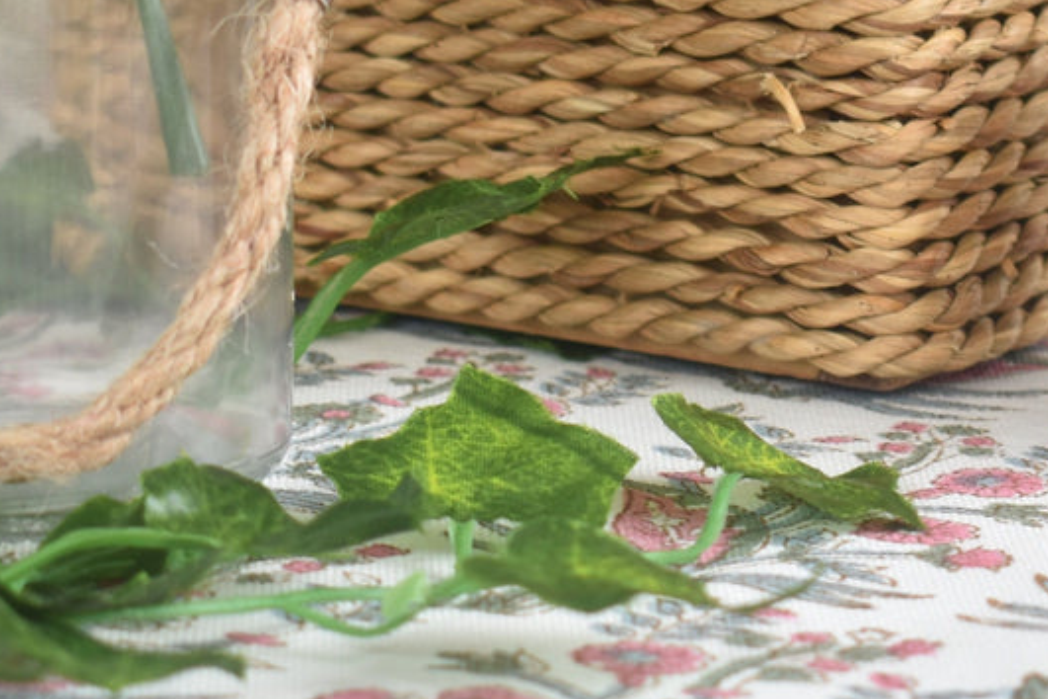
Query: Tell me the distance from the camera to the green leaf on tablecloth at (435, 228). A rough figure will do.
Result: Its depth is about 24 inches.
